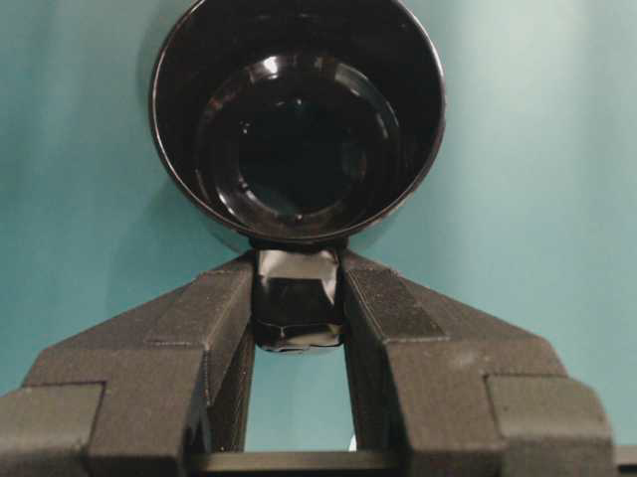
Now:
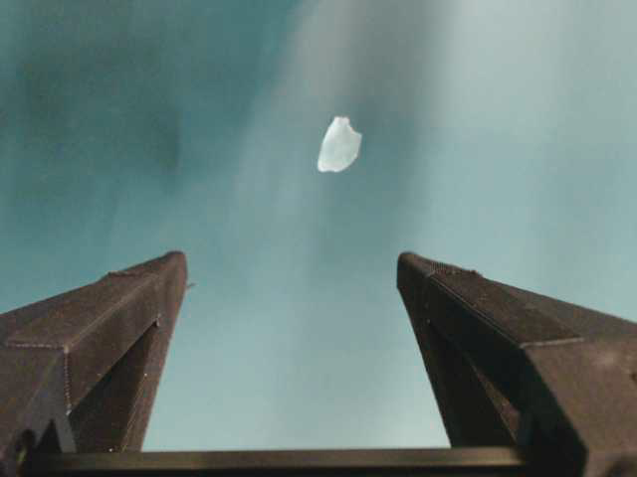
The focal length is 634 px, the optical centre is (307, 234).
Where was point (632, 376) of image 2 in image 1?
on the gripper
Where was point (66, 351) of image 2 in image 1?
on the gripper
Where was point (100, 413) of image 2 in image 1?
on the gripper
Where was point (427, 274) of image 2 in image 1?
on the gripper
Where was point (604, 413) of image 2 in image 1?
on the gripper
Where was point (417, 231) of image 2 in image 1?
out of view
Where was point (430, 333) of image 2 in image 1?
on the gripper
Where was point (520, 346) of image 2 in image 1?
on the gripper
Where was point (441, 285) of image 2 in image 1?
on the gripper
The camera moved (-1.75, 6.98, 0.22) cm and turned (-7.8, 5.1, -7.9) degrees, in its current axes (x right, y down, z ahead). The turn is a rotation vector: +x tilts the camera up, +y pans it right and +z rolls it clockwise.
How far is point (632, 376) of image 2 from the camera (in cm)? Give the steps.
Same point in image 1: it moves with the camera, so can't triangulate
Depth ≈ 9.1 cm
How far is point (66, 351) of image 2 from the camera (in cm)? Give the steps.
Same point in image 1: it moves with the camera, so can't triangulate
Depth ≈ 9.2 cm
